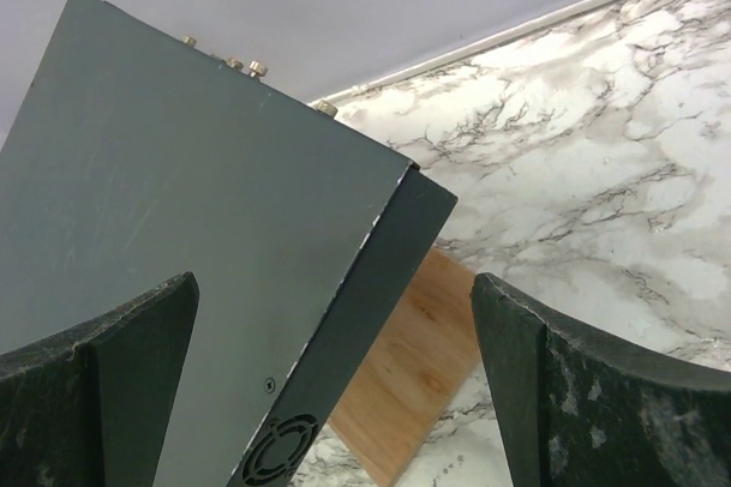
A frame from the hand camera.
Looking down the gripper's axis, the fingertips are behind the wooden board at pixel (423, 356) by 11.7 centimeters.
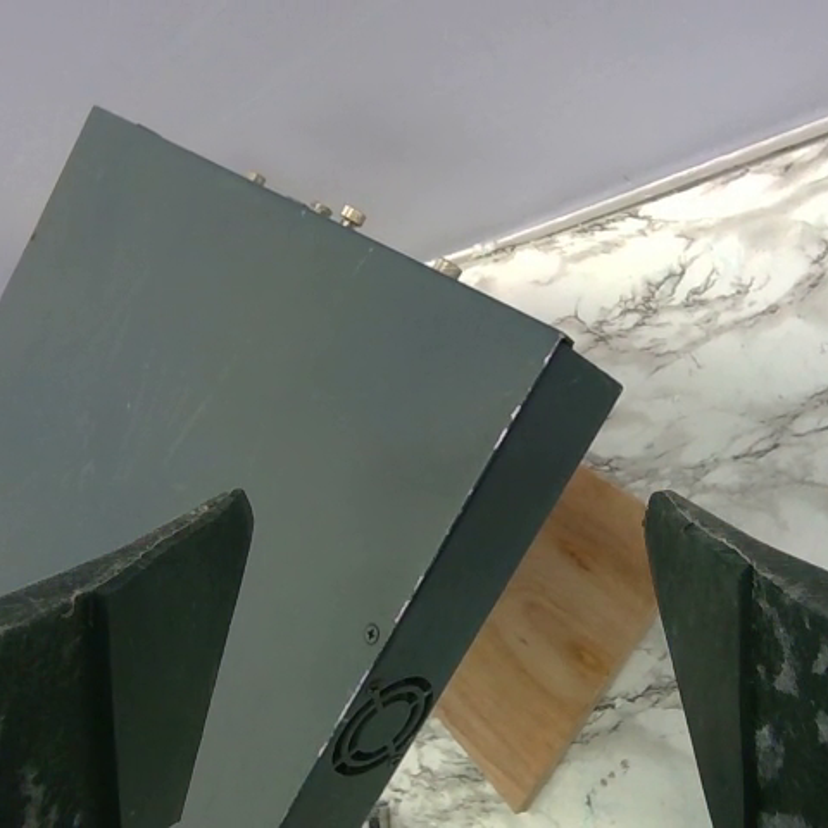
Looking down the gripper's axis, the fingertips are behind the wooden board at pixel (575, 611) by 12.2 centimeters.
